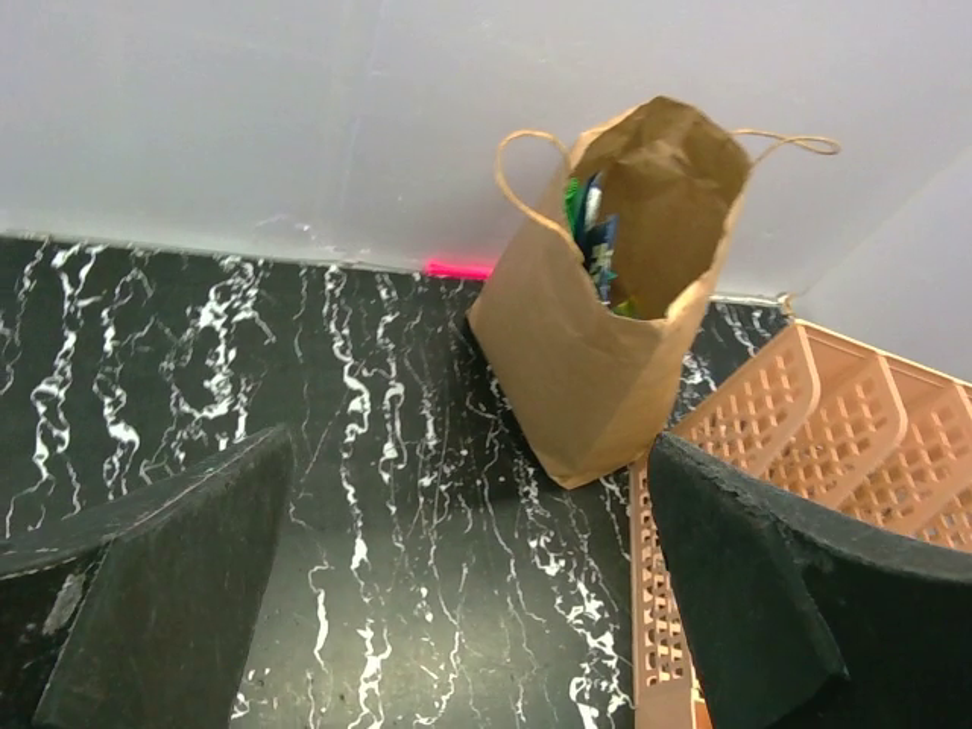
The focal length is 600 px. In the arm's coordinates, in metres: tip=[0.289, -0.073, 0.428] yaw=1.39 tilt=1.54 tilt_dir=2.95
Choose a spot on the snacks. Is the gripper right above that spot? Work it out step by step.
Snacks: at (596, 243)
Spot straight below the gripper: (298, 703)
Gap right in the image ≈ 0.151 m
Gap up in the image ≈ 0.296 m
Image right, in the arm's axes = (cos(yaw), sin(yaw)) = (cos(1.39), sin(1.39)) = (0.180, 0.984)
Image up, in the arm's axes = (-sin(yaw), cos(yaw)) = (-0.984, 0.180)
Move = gap right × image right + gap up × image up = 0.151 × (0.180, 0.984) + 0.296 × (-0.984, 0.180) = (-0.264, 0.202) m
New position = tip + move = (0.289, -0.073) + (-0.264, 0.202) = (0.025, 0.129) m
Distance to move = √((-0.264)² + 0.202²) = 0.332 m
Lined up (within 0.02 m)? 0.332 ≥ 0.02, so no
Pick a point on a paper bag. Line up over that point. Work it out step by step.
Paper bag: at (608, 327)
Spot straight below the gripper: (298, 703)
Gap right in the image ≈ 0.148 m
Gap up in the image ≈ 0.204 m
Image right, in the arm's axes = (cos(yaw), sin(yaw)) = (cos(1.39), sin(1.39)) = (0.180, 0.984)
Image up, in the arm's axes = (-sin(yaw), cos(yaw)) = (-0.984, 0.180)
Move = gap right × image right + gap up × image up = 0.148 × (0.180, 0.984) + 0.204 × (-0.984, 0.180) = (-0.174, 0.182) m
New position = tip + move = (0.289, -0.073) + (-0.174, 0.182) = (0.115, 0.109) m
Distance to move = √((-0.174)² + 0.182²) = 0.252 m
Lined up before the move (within 0.02 m)? 0.252 ≥ 0.02, so no
